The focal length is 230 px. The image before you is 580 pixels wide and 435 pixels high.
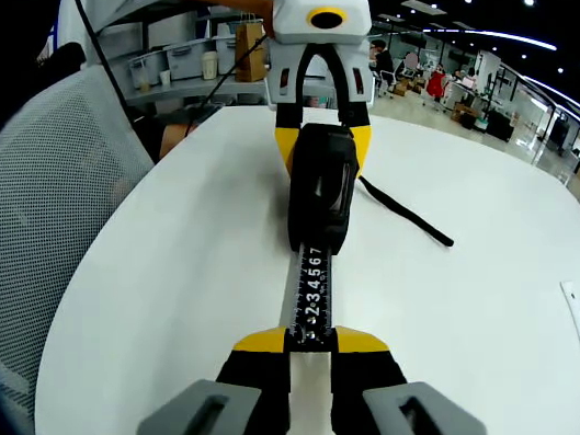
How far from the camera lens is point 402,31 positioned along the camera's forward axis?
3450mm

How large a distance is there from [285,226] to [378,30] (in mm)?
5823

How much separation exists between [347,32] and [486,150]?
1.838 feet

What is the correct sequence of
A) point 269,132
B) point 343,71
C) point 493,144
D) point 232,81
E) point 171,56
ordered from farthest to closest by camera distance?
point 493,144, point 171,56, point 232,81, point 269,132, point 343,71

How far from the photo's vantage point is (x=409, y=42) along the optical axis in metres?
3.576

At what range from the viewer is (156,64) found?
3.209 ft

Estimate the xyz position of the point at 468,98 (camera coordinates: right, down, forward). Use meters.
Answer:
(3.494, -2.451, 3.128)

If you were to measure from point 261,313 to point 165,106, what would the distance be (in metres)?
1.982

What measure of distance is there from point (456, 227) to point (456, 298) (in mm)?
101

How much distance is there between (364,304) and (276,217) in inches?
4.47

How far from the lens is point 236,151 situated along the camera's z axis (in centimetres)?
32.1

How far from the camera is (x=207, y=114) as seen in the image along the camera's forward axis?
124.1 cm

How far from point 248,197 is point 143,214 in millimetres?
124

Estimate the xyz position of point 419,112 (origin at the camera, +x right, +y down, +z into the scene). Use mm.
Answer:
(2150, -1816, 3186)

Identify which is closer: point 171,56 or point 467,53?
point 171,56

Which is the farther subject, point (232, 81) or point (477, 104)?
point (477, 104)

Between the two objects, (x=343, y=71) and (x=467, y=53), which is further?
(x=467, y=53)

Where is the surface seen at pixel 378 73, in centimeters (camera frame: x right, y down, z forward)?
(148.9, -254.2, 327.0)

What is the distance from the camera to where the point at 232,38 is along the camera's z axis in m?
0.865

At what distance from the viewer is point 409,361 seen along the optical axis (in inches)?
4.68

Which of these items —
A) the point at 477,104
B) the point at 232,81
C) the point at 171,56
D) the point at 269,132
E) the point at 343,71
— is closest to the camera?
the point at 343,71

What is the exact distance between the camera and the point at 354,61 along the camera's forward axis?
0.174m

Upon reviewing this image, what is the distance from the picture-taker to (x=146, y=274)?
0.167m
